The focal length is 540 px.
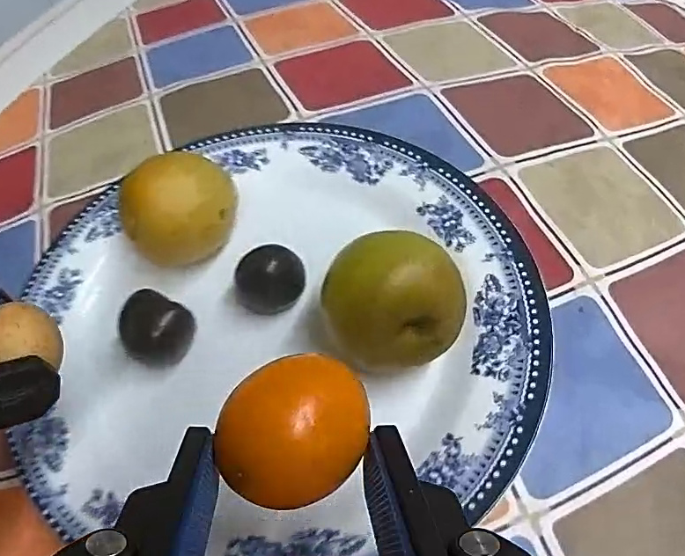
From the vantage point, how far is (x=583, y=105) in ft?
0.961

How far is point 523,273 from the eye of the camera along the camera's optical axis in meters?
0.205

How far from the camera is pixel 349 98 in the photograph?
0.299m

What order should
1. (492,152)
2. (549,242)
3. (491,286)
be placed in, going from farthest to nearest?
(492,152) > (549,242) > (491,286)

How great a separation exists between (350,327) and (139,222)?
0.095m

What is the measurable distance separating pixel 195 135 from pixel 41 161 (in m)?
0.102

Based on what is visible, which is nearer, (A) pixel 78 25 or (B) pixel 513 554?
(B) pixel 513 554

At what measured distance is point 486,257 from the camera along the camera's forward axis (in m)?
0.214

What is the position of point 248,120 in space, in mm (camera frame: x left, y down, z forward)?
(51, -89, 294)

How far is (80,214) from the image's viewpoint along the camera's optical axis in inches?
9.43

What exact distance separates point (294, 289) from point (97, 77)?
10.15 inches

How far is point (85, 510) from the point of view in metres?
0.158

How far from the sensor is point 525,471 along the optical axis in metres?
0.173

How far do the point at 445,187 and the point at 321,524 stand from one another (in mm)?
150

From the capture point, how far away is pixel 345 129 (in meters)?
0.261

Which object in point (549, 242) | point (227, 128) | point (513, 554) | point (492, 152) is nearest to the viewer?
point (513, 554)

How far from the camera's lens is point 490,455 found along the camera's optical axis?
0.539 ft

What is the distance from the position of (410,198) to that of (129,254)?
12.8cm

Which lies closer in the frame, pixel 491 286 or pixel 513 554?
pixel 513 554

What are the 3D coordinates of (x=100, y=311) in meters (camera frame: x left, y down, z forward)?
(0.103, 0.014, 0.215)

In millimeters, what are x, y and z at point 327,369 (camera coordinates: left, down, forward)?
(3, 20, 115)

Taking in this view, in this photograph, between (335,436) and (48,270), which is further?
(48,270)

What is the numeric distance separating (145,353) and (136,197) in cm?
6.2
